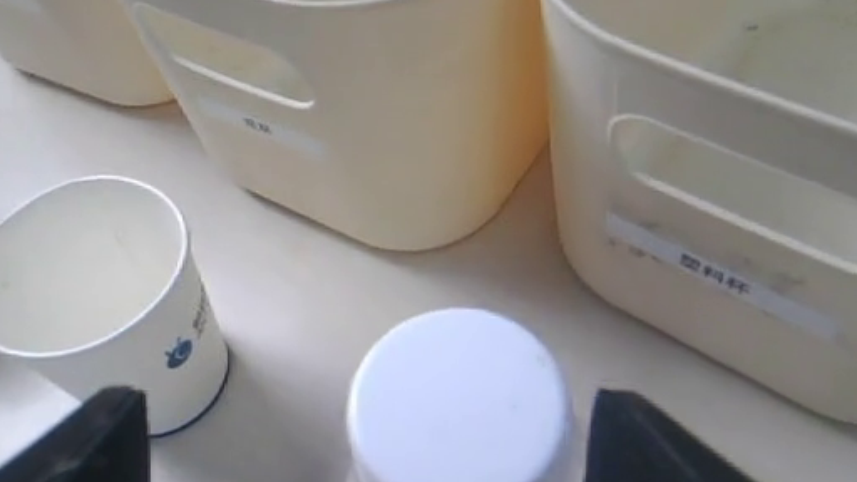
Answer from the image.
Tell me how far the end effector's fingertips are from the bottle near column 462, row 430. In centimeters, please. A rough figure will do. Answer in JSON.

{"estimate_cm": 2}

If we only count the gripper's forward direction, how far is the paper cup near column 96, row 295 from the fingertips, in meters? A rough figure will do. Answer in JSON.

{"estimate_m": 0.20}

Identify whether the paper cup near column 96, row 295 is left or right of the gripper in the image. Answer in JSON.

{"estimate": "left"}

